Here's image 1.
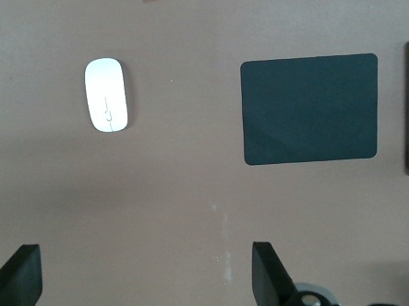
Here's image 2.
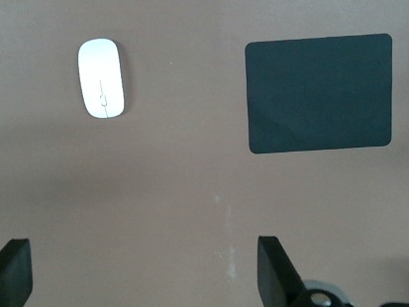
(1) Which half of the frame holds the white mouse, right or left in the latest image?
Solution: left
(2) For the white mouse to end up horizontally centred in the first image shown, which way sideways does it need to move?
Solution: right
